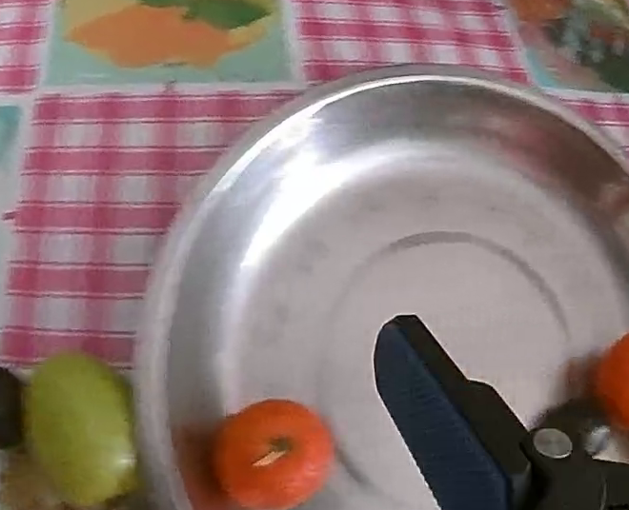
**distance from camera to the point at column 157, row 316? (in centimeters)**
~17.5 cm

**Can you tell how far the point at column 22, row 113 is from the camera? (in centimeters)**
~22.8 cm

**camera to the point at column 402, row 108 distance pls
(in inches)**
~9.2 in

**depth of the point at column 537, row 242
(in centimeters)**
~24.8 cm

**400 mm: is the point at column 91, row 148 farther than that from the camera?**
no

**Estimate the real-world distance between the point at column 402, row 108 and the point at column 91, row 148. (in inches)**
~5.2 in

